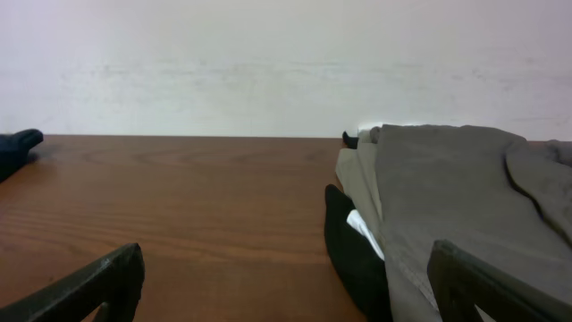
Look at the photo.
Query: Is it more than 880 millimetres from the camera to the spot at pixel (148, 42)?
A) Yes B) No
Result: B
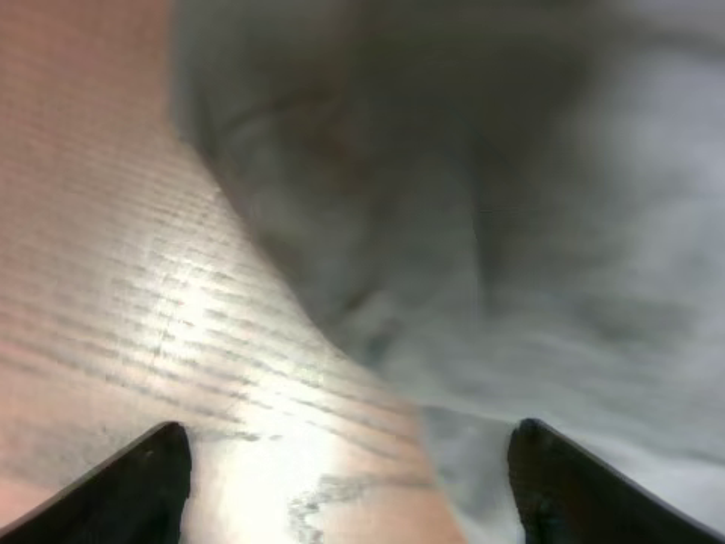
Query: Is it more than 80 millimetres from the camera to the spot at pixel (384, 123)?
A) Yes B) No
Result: A
